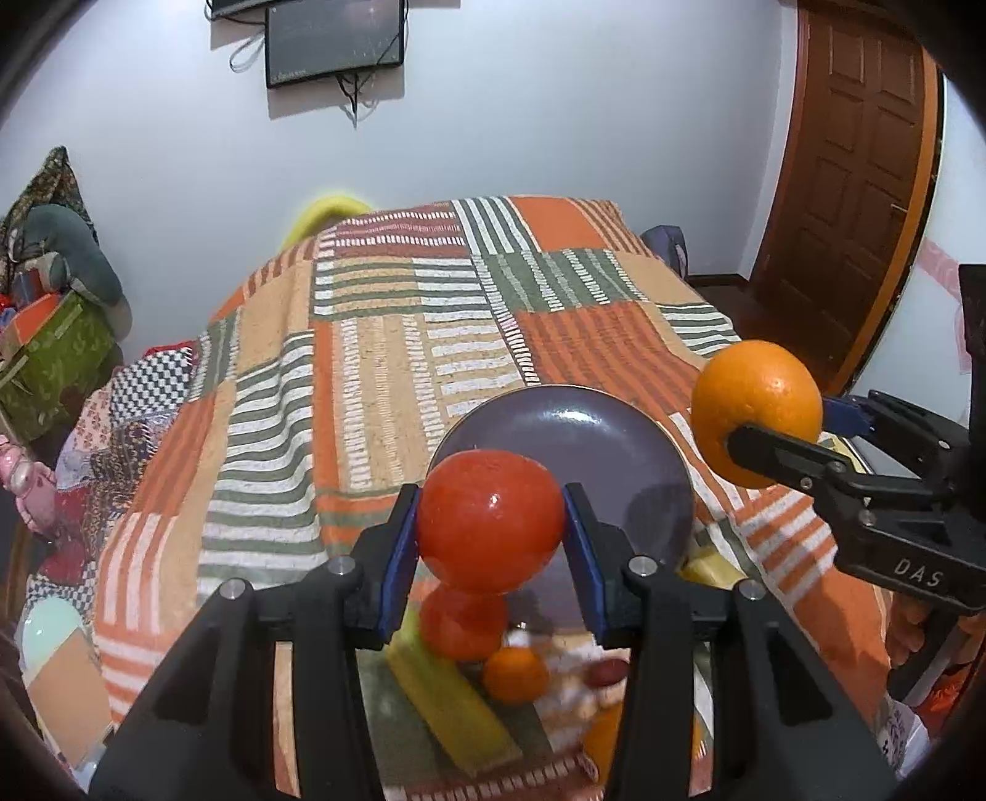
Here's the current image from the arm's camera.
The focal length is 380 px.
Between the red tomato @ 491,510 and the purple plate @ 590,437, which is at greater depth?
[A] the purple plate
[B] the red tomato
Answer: [A]
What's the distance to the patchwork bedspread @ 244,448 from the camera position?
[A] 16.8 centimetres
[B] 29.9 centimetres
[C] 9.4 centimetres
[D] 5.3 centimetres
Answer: [B]
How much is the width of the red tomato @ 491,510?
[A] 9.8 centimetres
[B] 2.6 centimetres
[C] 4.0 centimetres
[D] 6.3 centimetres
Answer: [C]
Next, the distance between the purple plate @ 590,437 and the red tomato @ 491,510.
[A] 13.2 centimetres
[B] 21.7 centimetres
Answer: [B]
